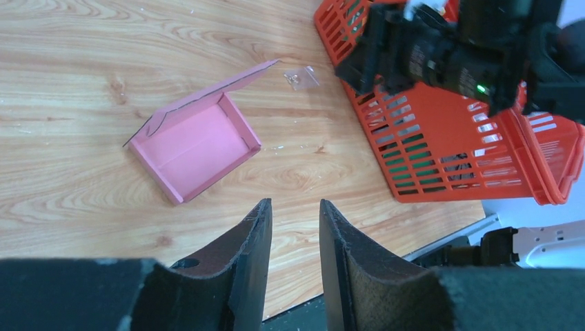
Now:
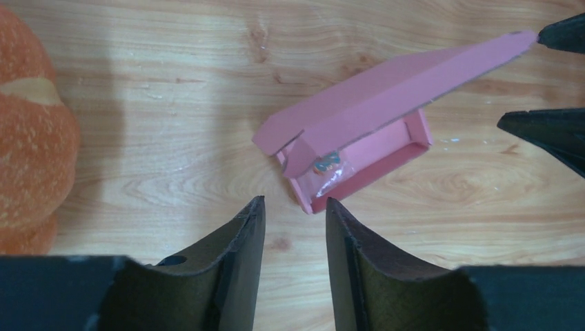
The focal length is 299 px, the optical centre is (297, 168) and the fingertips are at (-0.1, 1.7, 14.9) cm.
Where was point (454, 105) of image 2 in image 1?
[273, 125]
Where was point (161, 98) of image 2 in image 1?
[33, 133]
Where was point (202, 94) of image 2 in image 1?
[72, 128]
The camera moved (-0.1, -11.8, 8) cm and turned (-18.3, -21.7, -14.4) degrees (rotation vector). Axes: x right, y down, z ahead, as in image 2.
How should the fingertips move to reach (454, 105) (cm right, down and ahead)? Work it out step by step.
In image 1: (273, 125)
Lens distortion: small
With the camera's turn undone = (273, 125) rotated by (18.3, 21.7, 14.4) degrees = (420, 24)
Shift in y = 24 - 105 = -81 px
Pixels from centre = 24 - 168 = -144 px
Depth = (focal length × move down - pixels from centre × move ahead) / shift = (299 × (-11.8) - (-144) × 8) / (-81) = (-3528.2 - (-1152)) / (-81) = -2376.2 / (-81) = 29.3 cm
Right of the camera ≈ 15.5 cm
Down from the camera ≈ -6.3 cm
Offset = (right, down, depth) - fingertips = (15.5, -6.3, 29.3) - (-0.1, 1.7, 14.9) = (15.6, -8.0, 14.4) cm
Between the fingers? no
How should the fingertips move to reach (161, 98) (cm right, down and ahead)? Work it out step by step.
In image 1: (33, 133)
Lens distortion: small
With the camera's turn undone = (33, 133) rotated by (18.3, 21.7, 14.4) degrees = (197, 1)
Shift in y = 1 - 98 = -97 px
Pixels from centre = 1 - 168 = -167 px
Depth = (focal length × move down - pixels from centre × move ahead) / shift = (299 × (-11.8) - (-167) × 8) / (-97) = (-3528.2 - (-1336)) / (-97) = -2192.2 / (-97) = 22.6 cm
Right of the camera = (x - centre x) × depth / focal length = (161 - 297) × 22.6 / 299 = -10.3 cm
Down from the camera = (y - centre y) × depth / focal length = (98 - 168) × 22.6 / 299 = -5.3 cm
Offset = (right, down, depth) - fingertips = (-10.3, -5.3, 22.6) - (-0.1, 1.7, 14.9) = (-10.2, -7.0, 7.7) cm
Between the fingers? no
